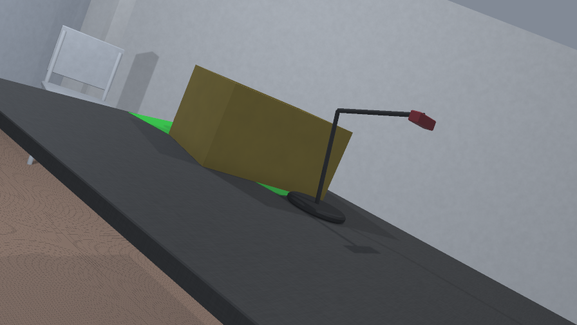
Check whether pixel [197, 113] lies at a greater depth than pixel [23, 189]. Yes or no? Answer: no
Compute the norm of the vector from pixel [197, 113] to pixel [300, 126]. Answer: Taking depth into account, pixel [197, 113] and pixel [300, 126] are 0.28 meters apart.
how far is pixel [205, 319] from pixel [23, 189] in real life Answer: A straight line from pixel [23, 189] to pixel [205, 319] would be 1.28 meters long.
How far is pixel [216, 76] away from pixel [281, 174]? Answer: Between pixel [216, 76] and pixel [281, 174], the distance is 0.31 meters.
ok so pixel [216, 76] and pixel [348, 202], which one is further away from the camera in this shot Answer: In this photo, of pixel [216, 76] and pixel [348, 202], the more distant one is pixel [348, 202].
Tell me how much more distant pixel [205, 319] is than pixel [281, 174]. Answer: Relative to the camera, pixel [205, 319] is deeper than pixel [281, 174] by 0.73 meters.
